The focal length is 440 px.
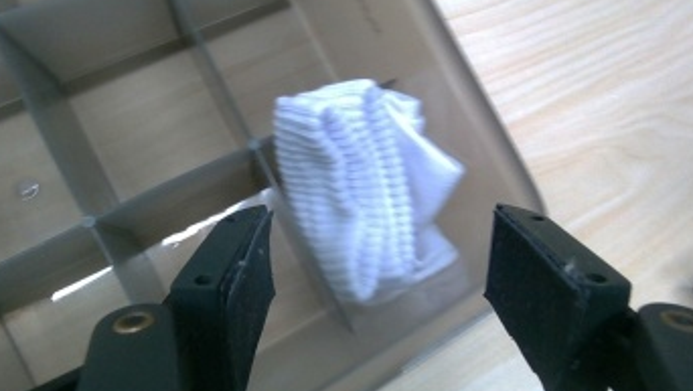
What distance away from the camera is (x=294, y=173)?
145mm

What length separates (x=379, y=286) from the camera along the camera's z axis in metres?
0.141

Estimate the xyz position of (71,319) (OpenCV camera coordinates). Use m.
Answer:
(-0.112, 0.051, 0.175)

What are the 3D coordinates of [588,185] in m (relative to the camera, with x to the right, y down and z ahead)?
(0.129, -0.005, 0.236)

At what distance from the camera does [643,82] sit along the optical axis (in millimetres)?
255

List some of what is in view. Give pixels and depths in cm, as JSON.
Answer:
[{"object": "white ribbed sock", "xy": [365, 197], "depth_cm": 14.2}]

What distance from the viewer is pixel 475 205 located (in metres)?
0.155

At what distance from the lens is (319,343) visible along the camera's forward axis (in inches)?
7.65

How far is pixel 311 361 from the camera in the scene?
0.192 metres

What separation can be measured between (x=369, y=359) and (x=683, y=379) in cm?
7.6

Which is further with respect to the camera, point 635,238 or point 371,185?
point 635,238

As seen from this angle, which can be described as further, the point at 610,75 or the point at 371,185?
the point at 610,75

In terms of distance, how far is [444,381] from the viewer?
0.663 feet

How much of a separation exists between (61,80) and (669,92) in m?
0.317

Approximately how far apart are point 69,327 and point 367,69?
16.2cm

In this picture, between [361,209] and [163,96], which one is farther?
[163,96]

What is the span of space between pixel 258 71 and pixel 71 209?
0.336 feet

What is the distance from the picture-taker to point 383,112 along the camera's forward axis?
0.449 feet
